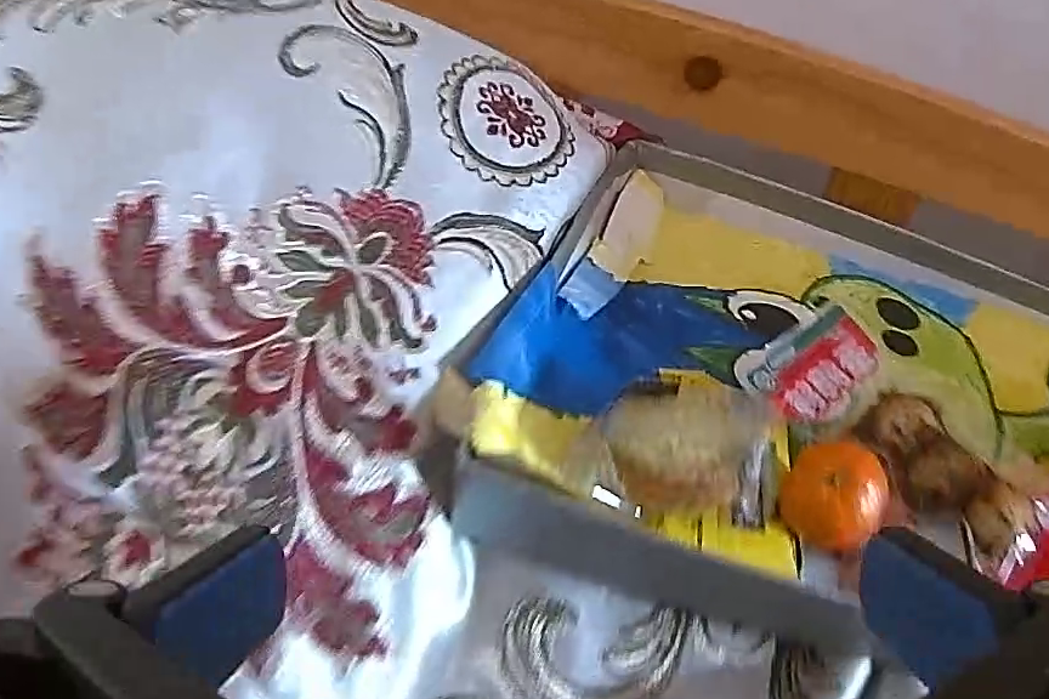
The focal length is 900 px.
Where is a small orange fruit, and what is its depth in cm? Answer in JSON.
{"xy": [833, 500], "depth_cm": 28.8}
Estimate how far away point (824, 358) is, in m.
0.354
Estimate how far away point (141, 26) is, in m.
0.298
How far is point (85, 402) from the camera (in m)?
0.235
